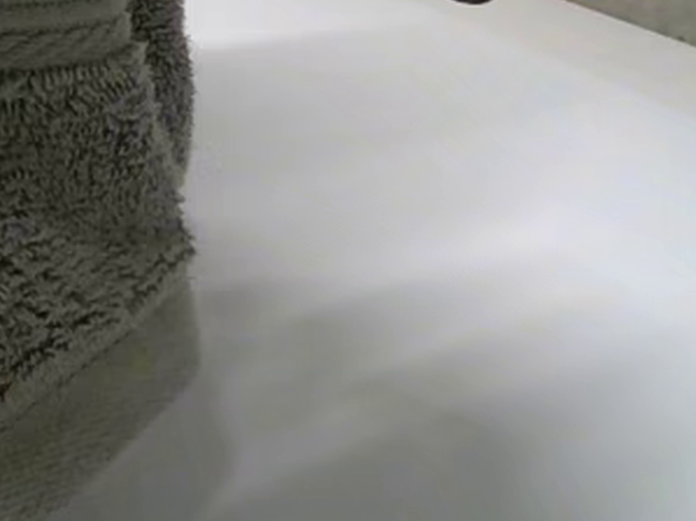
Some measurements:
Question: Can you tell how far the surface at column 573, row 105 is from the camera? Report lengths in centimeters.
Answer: 47.8

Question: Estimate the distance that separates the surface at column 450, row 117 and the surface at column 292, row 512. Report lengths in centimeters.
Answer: 26.7

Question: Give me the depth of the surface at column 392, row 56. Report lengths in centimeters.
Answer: 49.6

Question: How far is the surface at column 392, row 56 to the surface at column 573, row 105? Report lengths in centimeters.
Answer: 9.8

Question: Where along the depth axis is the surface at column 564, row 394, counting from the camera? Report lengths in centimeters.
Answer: 25.7

